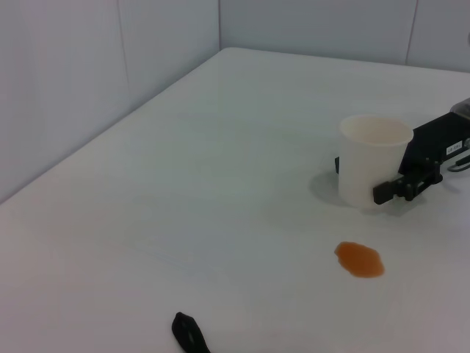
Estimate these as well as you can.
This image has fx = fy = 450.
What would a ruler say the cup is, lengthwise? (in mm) 94
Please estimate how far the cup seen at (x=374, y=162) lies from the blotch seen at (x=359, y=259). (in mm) 92
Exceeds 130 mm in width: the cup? no
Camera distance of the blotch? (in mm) 400
